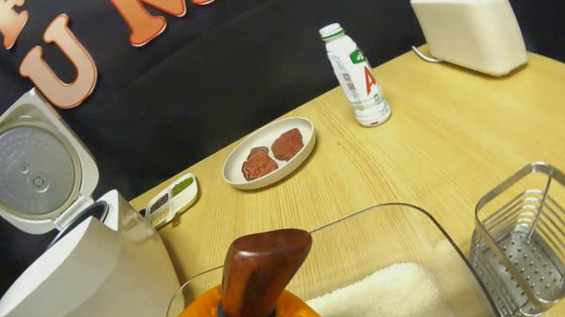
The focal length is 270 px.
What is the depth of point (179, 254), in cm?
42.4
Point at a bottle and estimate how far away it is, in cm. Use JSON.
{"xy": [362, 90], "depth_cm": 37.0}
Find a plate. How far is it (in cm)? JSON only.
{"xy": [263, 137], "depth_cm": 59.3}
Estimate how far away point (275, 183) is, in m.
0.448
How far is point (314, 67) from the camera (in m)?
0.666
